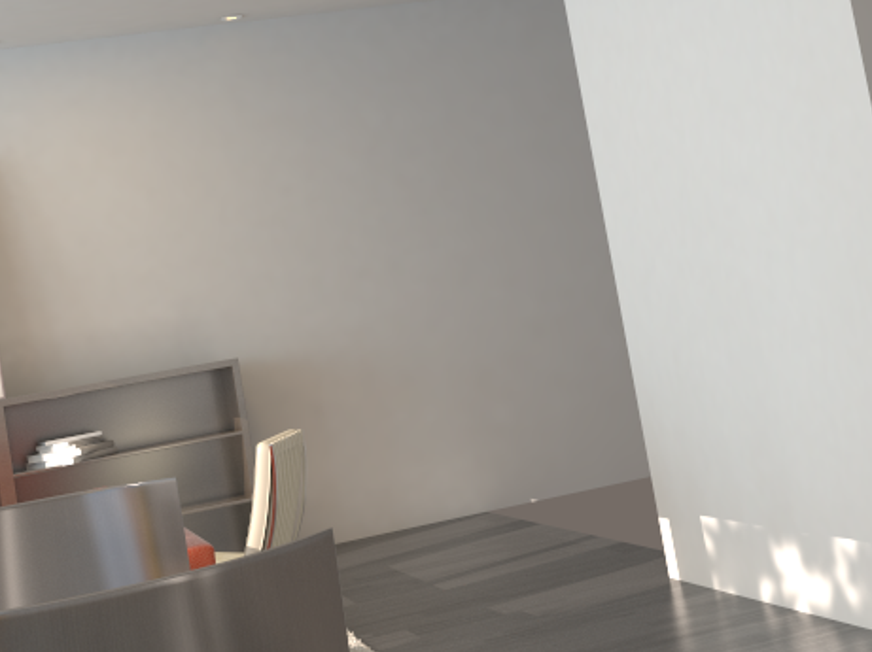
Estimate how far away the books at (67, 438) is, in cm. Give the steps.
Opposite edges: (38, 444), (103, 432)
Real span ≈ 35.1 cm
Span in pixels = √((103 - 38)² + (444 - 432)²) = 66 px
Focal length ≈ 1680 px
Distance from the camera = focal length · real span / span in pixels = 1680 · 35.1 / 66 = 893.5 cm
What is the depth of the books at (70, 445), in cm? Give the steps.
Opposite edges: (38, 450), (101, 440)
Real span ≈ 34.3 cm
Span in pixels = √((101 - 38)² + (450 - 440)²) = 64 px
Distance from the camera = focal length · real span / span in pixels = 1680 · 34.3 / 64 = 900.4 cm
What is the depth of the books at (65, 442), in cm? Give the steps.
Opposite edges: (36, 447), (103, 435)
Real span ≈ 36.8 cm
Span in pixels = √((103 - 36)² + (447 - 435)²) = 68 px
Distance from the camera = focal length · real span / span in pixels = 1680 · 36.8 / 68 = 909.2 cm
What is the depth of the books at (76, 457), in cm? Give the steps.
Opposite edges: (27, 460), (115, 449)
Real span ≈ 47.3 cm
Span in pixels = √((115 - 27)² + (460 - 449)²) = 89 px
Distance from the camera = focal length · real span / span in pixels = 1680 · 47.3 / 89 = 892.9 cm
